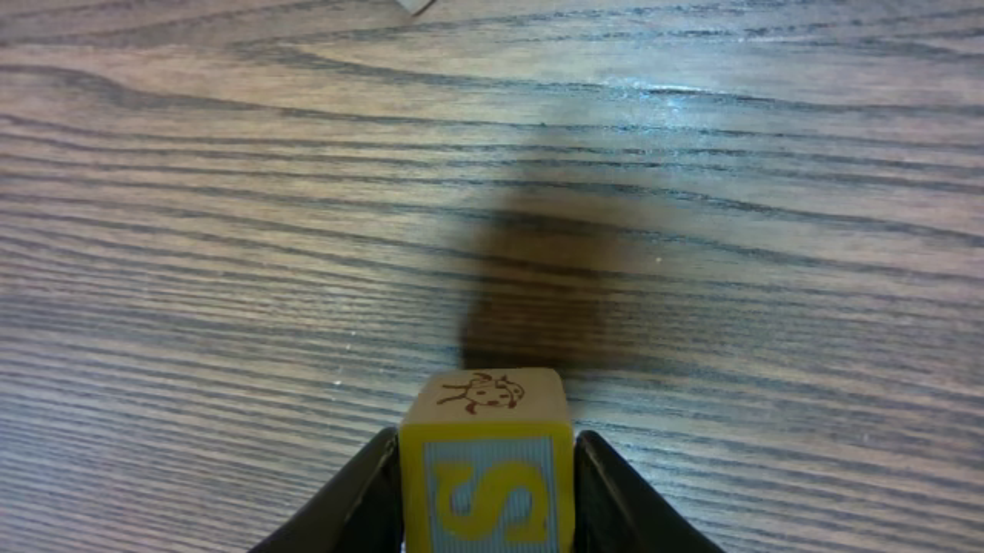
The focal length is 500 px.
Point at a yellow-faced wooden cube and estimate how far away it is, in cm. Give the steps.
Pixel: (486, 432)
Endpoints: (400, 460), (572, 460)
Size in pixels = 572 - 400 = 172 px
True size ≈ 2.9 cm
Distance = focal length * true size / size in pixels = 500 * 2.9 / 172 = 8.4 cm
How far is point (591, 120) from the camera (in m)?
0.113
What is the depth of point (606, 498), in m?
0.070
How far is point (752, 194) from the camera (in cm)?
10.9
